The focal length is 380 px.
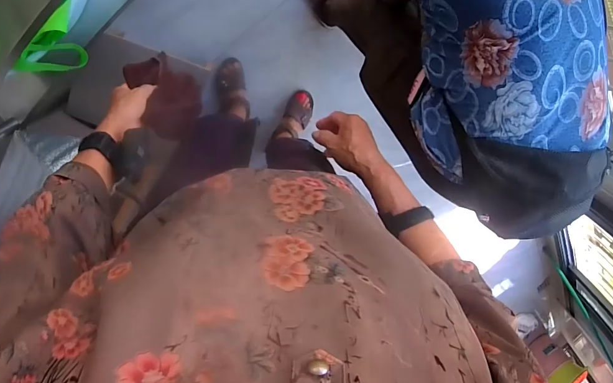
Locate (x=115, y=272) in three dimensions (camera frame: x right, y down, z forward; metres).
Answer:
(-0.116, 0.053, 0.214)

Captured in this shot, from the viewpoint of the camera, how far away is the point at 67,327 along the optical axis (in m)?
0.18

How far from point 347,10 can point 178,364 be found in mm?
866

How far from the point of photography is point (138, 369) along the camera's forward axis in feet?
0.54

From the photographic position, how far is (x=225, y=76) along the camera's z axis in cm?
115.2

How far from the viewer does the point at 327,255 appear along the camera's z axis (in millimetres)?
272

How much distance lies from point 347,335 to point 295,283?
0.05 metres

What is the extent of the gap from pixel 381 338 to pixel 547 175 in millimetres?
389

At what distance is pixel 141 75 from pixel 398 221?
0.45 m

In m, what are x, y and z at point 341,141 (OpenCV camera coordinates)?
(0.048, -0.067, 0.518)

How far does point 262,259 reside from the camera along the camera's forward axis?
0.834 feet

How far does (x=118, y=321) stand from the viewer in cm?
17.8

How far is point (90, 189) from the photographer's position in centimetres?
37.9

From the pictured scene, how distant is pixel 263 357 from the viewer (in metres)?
0.20

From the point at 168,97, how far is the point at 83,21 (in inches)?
12.73

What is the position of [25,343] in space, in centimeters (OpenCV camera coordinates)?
(-13.7, 8.5, 14.6)

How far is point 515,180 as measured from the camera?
18.98 inches

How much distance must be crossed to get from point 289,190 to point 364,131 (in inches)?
8.04
